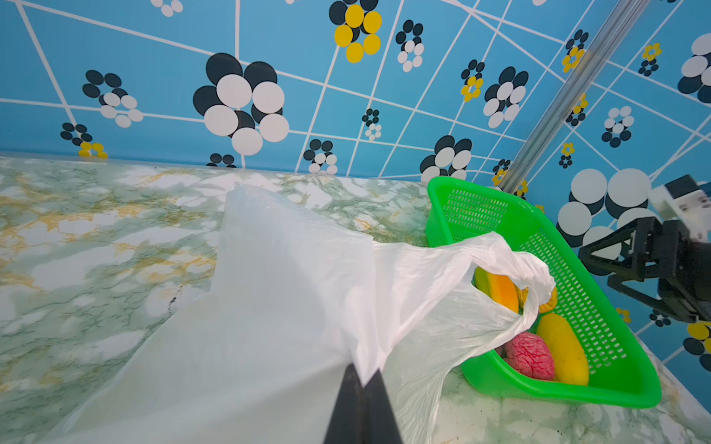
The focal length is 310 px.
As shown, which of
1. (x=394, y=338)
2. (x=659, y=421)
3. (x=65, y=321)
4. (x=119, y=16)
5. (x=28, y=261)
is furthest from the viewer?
(x=659, y=421)

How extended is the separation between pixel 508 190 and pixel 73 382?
943mm

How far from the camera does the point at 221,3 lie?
436mm

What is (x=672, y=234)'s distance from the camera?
32.6cm

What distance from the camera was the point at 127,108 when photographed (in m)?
0.489

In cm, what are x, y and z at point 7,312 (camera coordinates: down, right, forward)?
(8.2, -34.4, 32.1)

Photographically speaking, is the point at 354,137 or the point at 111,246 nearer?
the point at 111,246

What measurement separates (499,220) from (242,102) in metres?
0.548

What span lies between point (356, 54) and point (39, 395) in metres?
0.567

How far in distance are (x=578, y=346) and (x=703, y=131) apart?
46.6cm

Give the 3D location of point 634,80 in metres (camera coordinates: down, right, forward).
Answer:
(-0.281, 0.593, 0.635)

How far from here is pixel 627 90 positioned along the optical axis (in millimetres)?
646

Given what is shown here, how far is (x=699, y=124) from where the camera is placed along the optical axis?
555 mm

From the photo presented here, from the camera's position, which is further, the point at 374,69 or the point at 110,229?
the point at 374,69

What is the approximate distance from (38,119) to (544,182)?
3.400ft

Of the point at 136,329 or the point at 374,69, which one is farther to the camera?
the point at 374,69

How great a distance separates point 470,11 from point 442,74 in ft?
0.363

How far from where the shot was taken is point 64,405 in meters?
0.288

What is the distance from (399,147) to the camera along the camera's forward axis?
70.9 centimetres

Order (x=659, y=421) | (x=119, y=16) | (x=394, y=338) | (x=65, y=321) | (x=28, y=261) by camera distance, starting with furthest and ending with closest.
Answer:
1. (x=659, y=421)
2. (x=119, y=16)
3. (x=28, y=261)
4. (x=65, y=321)
5. (x=394, y=338)

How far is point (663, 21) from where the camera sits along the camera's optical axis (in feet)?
1.925

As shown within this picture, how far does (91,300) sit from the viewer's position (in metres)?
0.352

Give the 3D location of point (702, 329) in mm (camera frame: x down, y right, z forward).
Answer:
(181, 627, 565)
